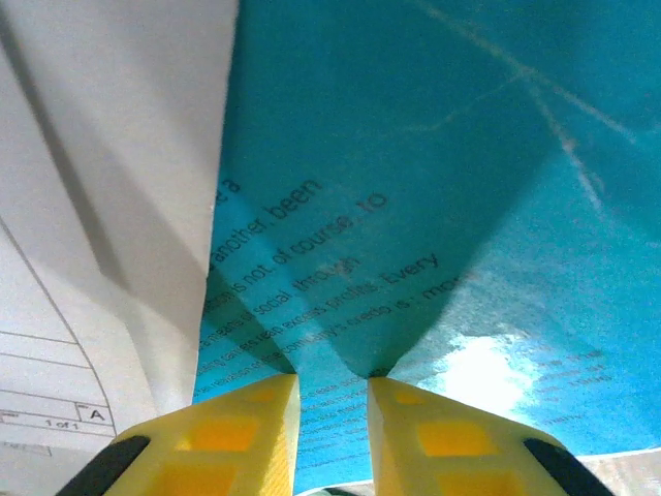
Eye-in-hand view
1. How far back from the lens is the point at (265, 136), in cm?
The point at (265, 136) sits about 4.9 centimetres away.
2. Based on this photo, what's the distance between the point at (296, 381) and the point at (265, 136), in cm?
Estimated: 5.6 centimetres.
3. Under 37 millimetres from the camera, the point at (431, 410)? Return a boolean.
false
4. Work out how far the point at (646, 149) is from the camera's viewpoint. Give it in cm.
The depth is 4.7 centimetres.
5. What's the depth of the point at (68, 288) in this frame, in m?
It's 0.072 metres away.
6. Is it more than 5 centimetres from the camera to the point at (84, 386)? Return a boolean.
true
